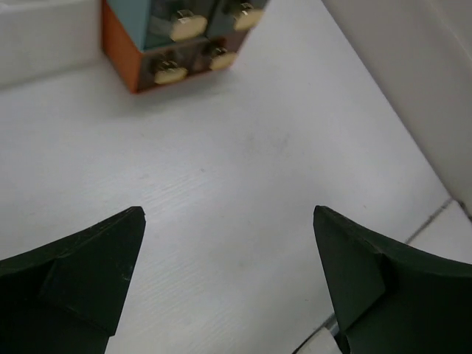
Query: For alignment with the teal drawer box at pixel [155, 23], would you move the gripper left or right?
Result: left
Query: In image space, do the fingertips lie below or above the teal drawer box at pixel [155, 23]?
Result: Below
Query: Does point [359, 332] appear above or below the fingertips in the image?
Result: Below
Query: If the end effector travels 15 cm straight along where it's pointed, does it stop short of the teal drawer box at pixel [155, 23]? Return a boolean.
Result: True
